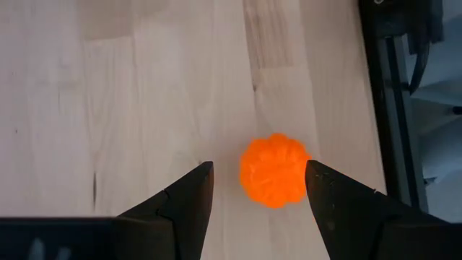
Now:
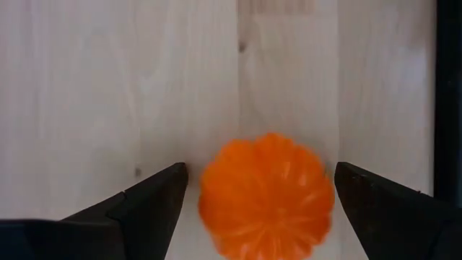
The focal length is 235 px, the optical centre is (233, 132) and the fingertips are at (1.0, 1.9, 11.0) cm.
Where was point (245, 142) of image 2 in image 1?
[262, 139]
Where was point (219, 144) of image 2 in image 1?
[245, 142]
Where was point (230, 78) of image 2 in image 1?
[249, 105]
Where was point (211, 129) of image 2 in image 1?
[240, 134]
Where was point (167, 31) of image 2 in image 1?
[212, 82]
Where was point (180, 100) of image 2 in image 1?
[221, 119]
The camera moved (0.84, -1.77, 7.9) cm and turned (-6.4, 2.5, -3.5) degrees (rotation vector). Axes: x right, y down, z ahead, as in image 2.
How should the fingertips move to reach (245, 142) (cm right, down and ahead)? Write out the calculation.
Match in image 1: (262, 139)
Lens distortion: small
Corrected for the turn = (262, 139) rotated by (6.4, -2.5, 3.5) degrees = (252, 114)
Parallax in y = 114 − 142 = -28 px
Pixels from centre = 114 − 132 = -18 px
Depth = (focal length × move down − pixels from centre × move ahead) / parallax = (235 × (-1.77) − (-18) × 7.9) / (-28) = (-415.95 − (-142.2)) / (-28) = -273.75 / (-28) = 9.8 cm
Right of the camera = (x − centre x) × depth / focal length = (245 − 233) × 9.8 / 235 = 0.5 cm
Down from the camera = (y − centre y) × depth / focal length = (142 − 132) × 9.8 / 235 = 0.4 cm
Offset = (right, down, depth) − fingertips = (0.5, 0.4, 9.8) − (1.0, 1.9, 11.0) = (-0.5, -1.5, -1.2) cm
If I closed now, would that point be between the fingertips? maybe
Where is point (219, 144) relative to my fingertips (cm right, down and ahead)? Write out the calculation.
Match in image 1: (245, 142)
Lens distortion: small
Corrected for the turn = (245, 142) rotated by (6.4, -2.5, 3.5) degrees = (235, 116)
Parallax in y = 116 − 144 = -28 px
Pixels from centre = 116 − 132 = -16 px
Depth = (focal length × move down − pixels from centre × move ahead) / parallax = (235 × (-1.77) − (-16) × 7.9) / (-28) = (-415.95 − (-126.4)) / (-28) = -289.55 / (-28) = 10.3 cm
Right of the camera = (x − centre x) × depth / focal length = (219 − 233) × 10.3 / 235 = -0.6 cm
Down from the camera = (y − centre y) × depth / focal length = (144 − 132) × 10.3 / 235 = 0.5 cm
Offset = (right, down, depth) − fingertips = (-0.6, 0.5, 10.3) − (1.0, 1.9, 11.0) = (-1.6, -1.4, -0.7) cm
If I closed now, would that point be between the fingertips? maybe
